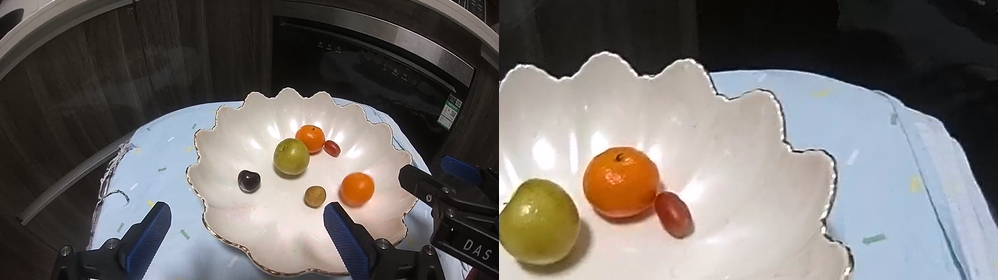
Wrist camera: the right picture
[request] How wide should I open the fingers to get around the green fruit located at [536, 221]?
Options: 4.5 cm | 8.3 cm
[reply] 4.5 cm
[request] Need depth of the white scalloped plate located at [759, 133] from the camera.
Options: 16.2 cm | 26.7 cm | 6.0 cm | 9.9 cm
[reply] 26.7 cm
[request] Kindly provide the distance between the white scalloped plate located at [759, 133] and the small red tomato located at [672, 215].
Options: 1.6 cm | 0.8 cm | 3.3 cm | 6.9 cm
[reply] 6.9 cm
